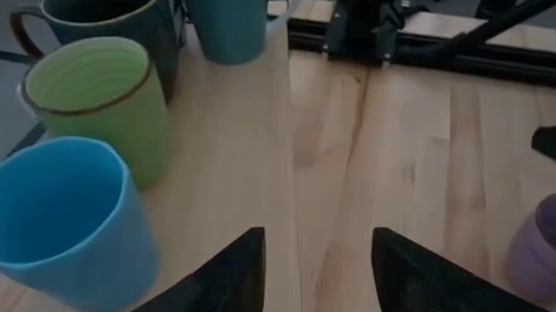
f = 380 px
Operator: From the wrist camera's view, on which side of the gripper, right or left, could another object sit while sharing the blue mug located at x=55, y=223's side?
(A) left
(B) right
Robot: A
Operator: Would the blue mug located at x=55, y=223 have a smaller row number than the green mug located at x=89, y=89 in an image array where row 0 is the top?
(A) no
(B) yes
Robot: A
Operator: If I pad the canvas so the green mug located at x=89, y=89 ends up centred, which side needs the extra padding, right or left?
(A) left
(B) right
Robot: A
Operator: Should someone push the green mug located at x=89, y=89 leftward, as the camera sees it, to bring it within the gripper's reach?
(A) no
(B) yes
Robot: A
